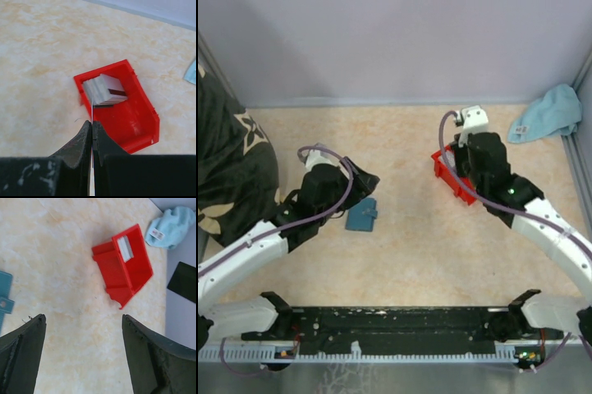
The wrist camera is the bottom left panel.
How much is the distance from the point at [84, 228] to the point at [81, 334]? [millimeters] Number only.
248
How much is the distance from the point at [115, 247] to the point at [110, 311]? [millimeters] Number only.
174
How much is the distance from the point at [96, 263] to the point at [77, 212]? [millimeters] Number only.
128
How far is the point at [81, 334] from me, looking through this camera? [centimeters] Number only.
40
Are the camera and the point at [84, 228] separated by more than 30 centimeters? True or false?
True
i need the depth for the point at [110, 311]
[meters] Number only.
0.48
